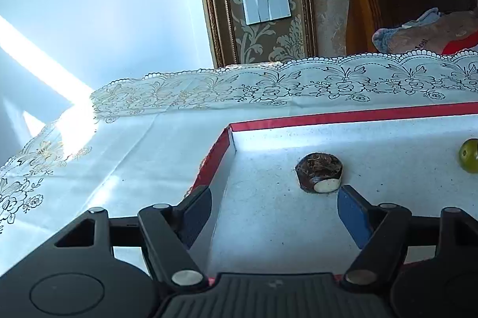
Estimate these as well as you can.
The brown fruit near (320, 173) measures 4 centimetres across.
Looking through the camera, the green fruit near (472, 160) is about 23 centimetres away.
Seen from the camera, the brown fruit near (320, 173) lies at a depth of 24 centimetres.
The straight-line distance between the green fruit near (472, 160) and the brown fruit near (320, 173) is 15 centimetres.
